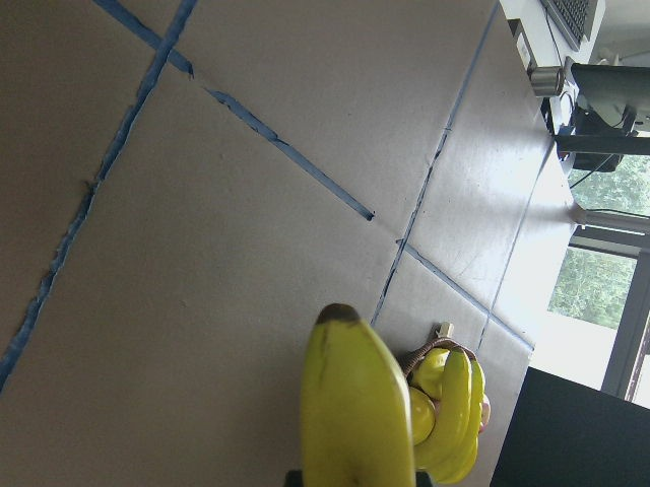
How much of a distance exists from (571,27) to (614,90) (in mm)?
374

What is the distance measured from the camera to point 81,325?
327 millimetres

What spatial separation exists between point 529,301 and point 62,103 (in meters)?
1.079

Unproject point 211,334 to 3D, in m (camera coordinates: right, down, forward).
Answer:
(-0.100, 0.078, 0.416)

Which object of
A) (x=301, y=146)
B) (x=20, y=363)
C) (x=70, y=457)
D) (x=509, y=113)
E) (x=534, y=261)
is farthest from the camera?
(x=534, y=261)

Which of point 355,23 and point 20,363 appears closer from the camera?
point 20,363

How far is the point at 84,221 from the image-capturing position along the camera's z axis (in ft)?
1.033

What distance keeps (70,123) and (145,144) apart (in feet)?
0.169

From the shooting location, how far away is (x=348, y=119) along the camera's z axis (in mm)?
497

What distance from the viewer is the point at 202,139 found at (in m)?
0.370

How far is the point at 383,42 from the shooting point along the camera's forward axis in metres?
0.513

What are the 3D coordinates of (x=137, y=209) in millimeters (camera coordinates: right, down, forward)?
(-136, -27, 341)

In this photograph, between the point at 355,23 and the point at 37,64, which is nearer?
the point at 37,64

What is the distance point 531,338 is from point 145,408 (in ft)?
3.474

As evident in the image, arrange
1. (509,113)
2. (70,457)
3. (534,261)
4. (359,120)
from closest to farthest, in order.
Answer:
(70,457) < (359,120) < (509,113) < (534,261)

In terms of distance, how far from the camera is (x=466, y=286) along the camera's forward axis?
821mm

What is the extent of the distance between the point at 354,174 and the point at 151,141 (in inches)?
9.54

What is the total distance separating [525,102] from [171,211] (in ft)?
2.384

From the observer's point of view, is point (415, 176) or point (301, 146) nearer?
point (301, 146)

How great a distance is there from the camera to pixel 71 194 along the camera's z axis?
0.305 metres

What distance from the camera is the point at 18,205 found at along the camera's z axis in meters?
0.283

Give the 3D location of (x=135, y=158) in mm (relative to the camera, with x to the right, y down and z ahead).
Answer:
(-133, -62, 332)

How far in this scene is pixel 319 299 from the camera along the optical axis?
1.705ft
